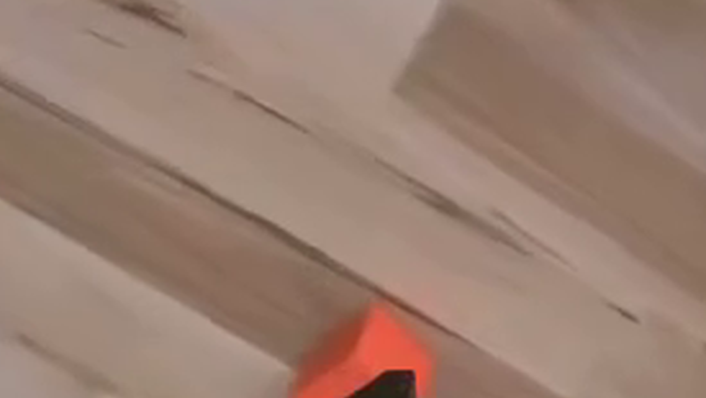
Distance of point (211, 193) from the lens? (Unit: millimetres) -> Approximately 265 mm.
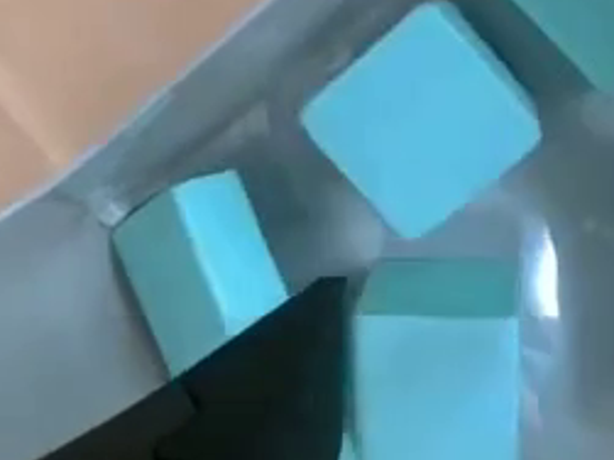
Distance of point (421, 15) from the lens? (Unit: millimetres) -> Approximately 125 mm.
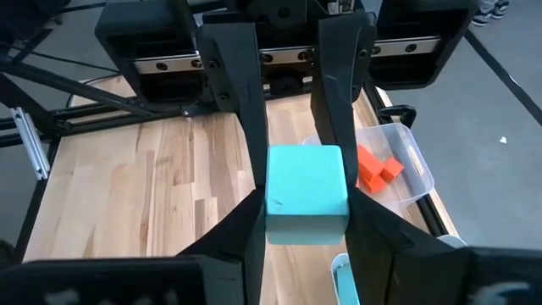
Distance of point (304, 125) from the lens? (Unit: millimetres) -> Approximately 614 mm.
